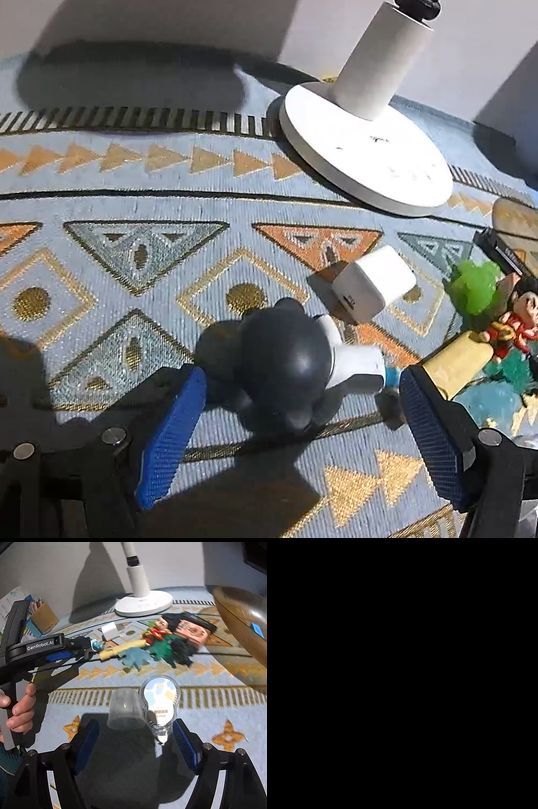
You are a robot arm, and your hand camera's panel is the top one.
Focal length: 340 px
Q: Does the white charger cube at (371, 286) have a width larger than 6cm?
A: no
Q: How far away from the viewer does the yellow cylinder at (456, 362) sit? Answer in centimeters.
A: I'd estimate 16.1cm.
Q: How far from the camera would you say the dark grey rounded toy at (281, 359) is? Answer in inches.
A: It's roughly 4.2in from the lens.
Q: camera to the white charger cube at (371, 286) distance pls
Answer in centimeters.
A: Around 14.9cm.
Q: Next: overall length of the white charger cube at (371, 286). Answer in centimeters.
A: Approximately 3.7cm.
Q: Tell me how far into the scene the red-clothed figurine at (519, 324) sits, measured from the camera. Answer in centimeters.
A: Estimated at 17.2cm.
